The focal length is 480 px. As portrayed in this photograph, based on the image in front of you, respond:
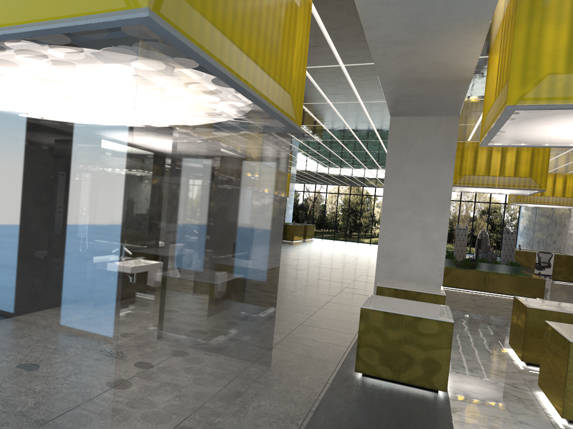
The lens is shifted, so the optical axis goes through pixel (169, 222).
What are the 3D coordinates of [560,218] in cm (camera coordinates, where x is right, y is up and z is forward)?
(2488, 23, 3047)

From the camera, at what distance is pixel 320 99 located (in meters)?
13.9

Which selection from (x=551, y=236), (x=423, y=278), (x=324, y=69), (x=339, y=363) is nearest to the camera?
(x=339, y=363)

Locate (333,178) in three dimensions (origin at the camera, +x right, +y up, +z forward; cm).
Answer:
(1446, 384, 4224)

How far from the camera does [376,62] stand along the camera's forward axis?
853cm

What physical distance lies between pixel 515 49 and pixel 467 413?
4.88 metres

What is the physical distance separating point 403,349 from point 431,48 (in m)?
4.79

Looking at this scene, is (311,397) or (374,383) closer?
(311,397)

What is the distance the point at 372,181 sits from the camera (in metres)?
42.4

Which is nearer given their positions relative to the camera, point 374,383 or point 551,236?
point 374,383

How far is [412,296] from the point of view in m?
9.90

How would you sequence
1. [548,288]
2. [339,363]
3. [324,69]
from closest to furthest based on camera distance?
1. [339,363]
2. [324,69]
3. [548,288]

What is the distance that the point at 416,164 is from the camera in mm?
12613

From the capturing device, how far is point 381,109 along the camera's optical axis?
14.4 m

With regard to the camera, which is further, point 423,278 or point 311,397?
point 423,278

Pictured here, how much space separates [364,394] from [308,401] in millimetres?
1037

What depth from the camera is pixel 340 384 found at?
24.0 ft

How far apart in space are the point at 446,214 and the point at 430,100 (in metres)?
3.15

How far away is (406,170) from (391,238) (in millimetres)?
1861

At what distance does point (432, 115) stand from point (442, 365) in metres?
7.74

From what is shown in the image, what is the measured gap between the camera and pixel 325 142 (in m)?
21.9

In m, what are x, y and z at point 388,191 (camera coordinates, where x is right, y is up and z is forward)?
(5.91, 0.83, 12.92)

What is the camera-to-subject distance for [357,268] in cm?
2410
